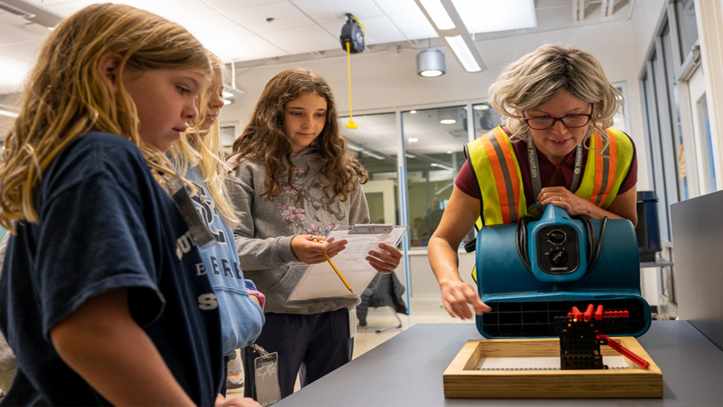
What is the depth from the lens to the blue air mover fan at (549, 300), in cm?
113.0
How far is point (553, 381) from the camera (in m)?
0.836
